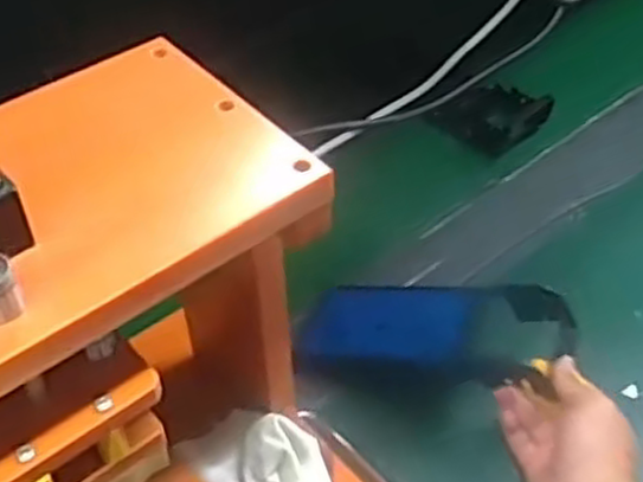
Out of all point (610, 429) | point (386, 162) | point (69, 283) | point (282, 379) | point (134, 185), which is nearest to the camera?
point (69, 283)

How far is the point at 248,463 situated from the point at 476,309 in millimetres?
246

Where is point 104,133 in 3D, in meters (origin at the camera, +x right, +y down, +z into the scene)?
(-0.088, -0.044, 0.373)

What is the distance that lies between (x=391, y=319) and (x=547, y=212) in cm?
26.4

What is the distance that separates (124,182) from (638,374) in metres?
0.51

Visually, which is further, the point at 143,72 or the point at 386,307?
the point at 386,307

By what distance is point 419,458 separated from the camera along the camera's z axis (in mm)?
650

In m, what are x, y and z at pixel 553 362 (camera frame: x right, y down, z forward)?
(0.172, 0.090, 0.650)

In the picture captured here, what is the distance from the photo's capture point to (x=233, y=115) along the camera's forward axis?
1.227 ft

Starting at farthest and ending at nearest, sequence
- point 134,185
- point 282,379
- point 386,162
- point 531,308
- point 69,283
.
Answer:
point 386,162
point 531,308
point 282,379
point 134,185
point 69,283

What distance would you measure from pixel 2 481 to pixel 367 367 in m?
0.38

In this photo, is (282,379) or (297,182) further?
(282,379)

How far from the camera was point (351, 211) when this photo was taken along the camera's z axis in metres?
0.93

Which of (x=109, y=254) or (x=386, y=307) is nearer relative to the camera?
(x=109, y=254)

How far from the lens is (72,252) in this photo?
0.33 metres

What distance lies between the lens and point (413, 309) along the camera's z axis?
2.206ft

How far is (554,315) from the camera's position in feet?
2.21

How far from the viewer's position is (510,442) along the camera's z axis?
0.66 metres

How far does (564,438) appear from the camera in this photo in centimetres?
58.7

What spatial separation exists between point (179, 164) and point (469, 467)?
1.215 ft

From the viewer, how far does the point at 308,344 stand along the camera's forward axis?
27.05 inches

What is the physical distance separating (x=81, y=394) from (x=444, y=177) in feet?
2.06

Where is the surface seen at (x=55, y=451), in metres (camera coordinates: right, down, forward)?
(-0.093, 0.074, 0.324)
